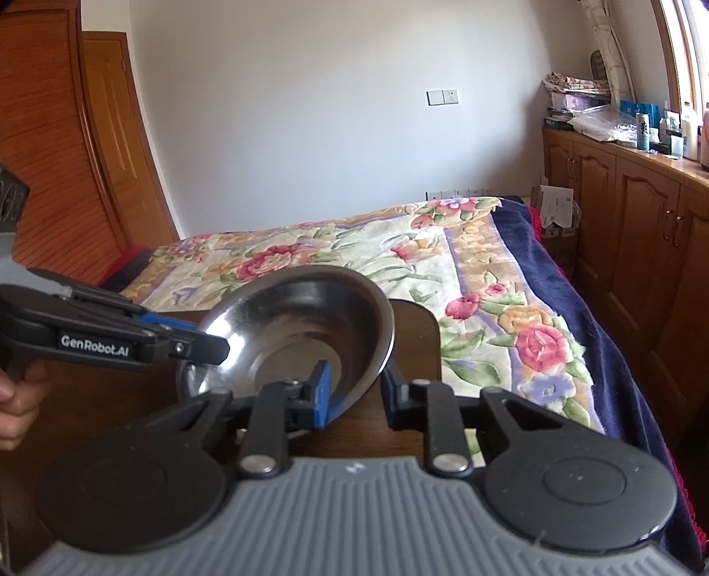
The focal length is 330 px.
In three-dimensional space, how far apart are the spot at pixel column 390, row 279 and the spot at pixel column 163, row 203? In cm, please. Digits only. 194
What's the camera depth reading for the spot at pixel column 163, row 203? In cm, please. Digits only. 194
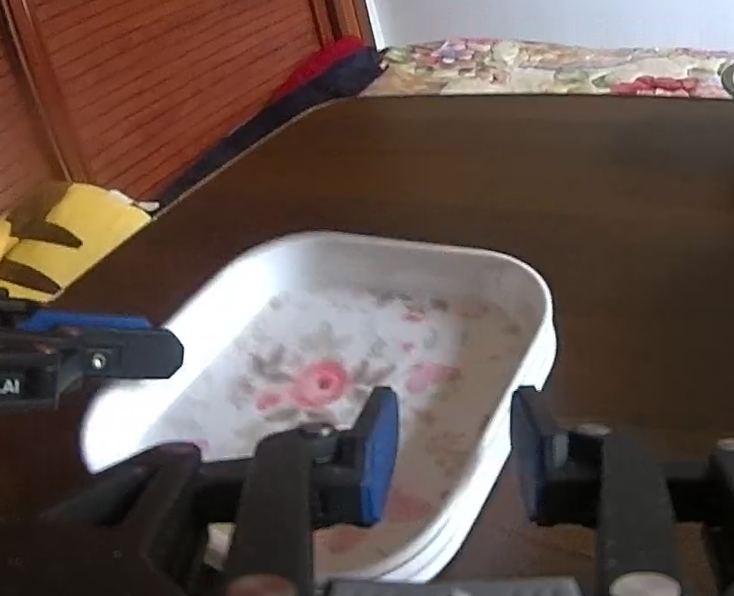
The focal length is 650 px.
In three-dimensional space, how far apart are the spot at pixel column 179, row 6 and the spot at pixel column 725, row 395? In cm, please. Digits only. 106
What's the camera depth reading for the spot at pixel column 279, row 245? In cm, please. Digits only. 28
